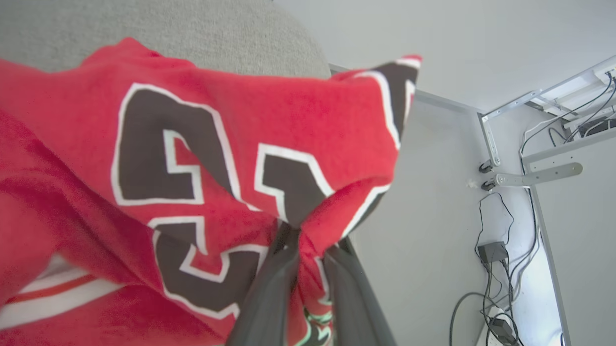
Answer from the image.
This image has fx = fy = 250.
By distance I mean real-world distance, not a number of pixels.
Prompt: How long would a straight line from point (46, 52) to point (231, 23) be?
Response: The segment joining point (46, 52) and point (231, 23) has a length of 15.9 cm.

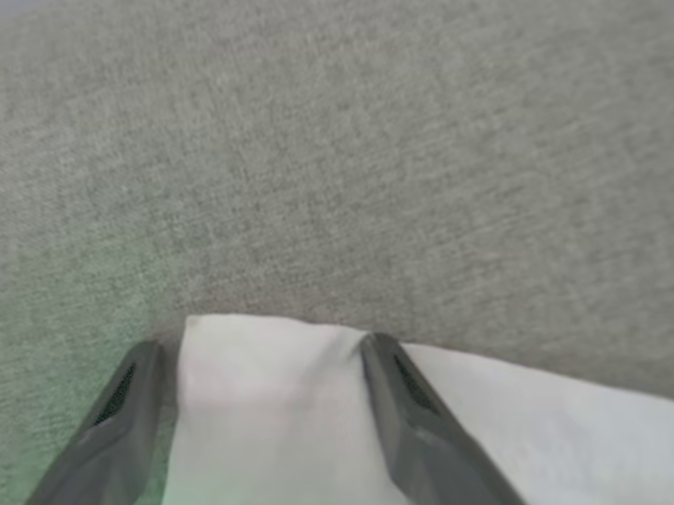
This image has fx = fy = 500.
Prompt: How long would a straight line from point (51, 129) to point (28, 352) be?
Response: The segment joining point (51, 129) and point (28, 352) has a length of 5.3 cm.

